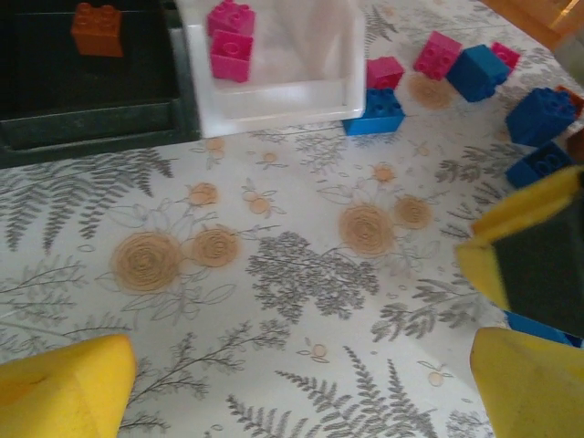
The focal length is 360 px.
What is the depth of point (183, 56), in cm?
20.6
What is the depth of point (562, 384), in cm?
6.3
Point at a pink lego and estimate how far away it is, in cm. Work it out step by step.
Location: (439, 55)
Edges: (423, 48), (452, 65)
Apparent span = sqrt((452 - 423)**2 + (65 - 48)**2) = 34 px
Real span ~ 3.2 cm
Distance from the camera = focal length * real span / apparent span = 360 * 3.2 / 34 = 33.9 cm
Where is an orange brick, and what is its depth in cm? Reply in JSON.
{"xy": [96, 26], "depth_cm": 26.6}
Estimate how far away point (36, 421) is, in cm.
6.2
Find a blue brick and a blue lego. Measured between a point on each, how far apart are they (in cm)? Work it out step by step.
Blue brick: pixel (544, 114), depth ~ 29.7 cm
Blue lego: pixel (477, 72), depth ~ 32.3 cm
Gap in the image plane ~ 6.3 cm
Depth gap = 32.3 - 29.7 = 2.6 cm
Total distance = sqrt(gap in the image plane**2 + depth gap**2) = sqrt(6.3**2 + 2.6**2) = 6.8 cm
